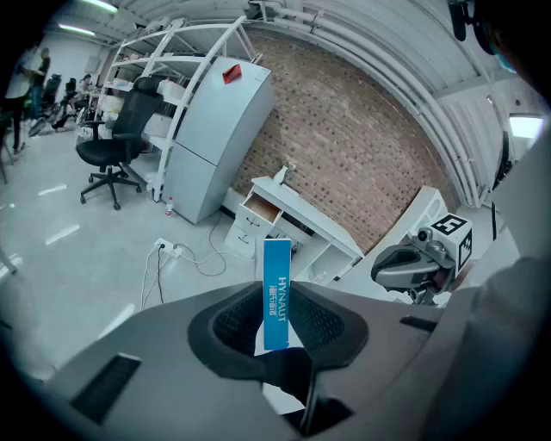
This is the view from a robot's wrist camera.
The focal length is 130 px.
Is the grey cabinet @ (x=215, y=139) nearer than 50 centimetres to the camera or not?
No.
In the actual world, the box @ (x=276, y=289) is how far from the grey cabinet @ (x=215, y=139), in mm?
Just about 1219 millimetres.
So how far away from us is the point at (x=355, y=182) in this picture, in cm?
Estimated at 150.3 centimetres.
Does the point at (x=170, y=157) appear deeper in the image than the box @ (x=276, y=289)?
Yes.
